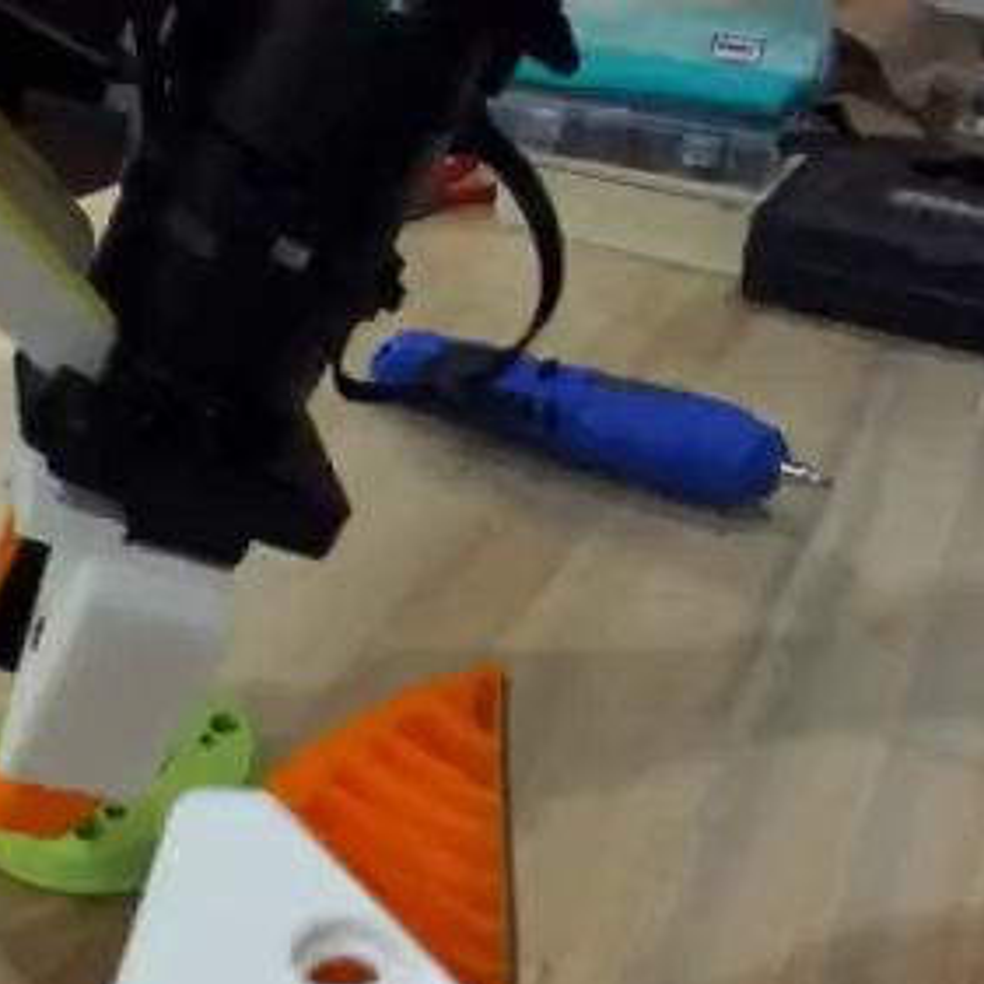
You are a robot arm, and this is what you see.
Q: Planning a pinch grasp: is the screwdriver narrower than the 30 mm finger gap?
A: no
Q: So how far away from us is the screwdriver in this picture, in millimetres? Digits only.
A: 571
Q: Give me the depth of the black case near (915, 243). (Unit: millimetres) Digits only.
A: 765
